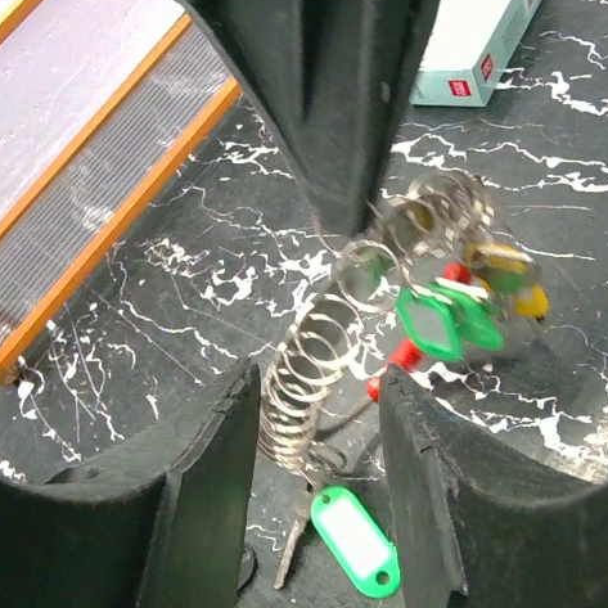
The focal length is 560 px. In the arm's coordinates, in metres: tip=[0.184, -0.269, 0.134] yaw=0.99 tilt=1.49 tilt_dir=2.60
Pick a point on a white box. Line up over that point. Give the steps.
White box: pixel (482, 22)
Going straight down, the gripper lands at: (446, 490)
Gap right in the picture ≈ 0.067 m
Gap up in the picture ≈ 0.261 m
Picture right, in the arm's axes = (cos(yaw), sin(yaw)) = (cos(0.99), sin(0.99)) = (0.549, 0.836)
Picture up, in the arm's axes = (-sin(yaw), cos(yaw)) = (-0.836, 0.549)
Move = gap right * picture right + gap up * picture up = 0.067 * (0.549, 0.836) + 0.261 * (-0.836, 0.549) = (-0.181, 0.199) m
Goal = tip + move = (0.184, -0.269) + (-0.181, 0.199) = (0.003, -0.070) m
Distance to move = sqrt((-0.181)^2 + 0.199^2) = 0.269 m
Lined up already (within 0.02 m)? 0.269 >= 0.02, so no
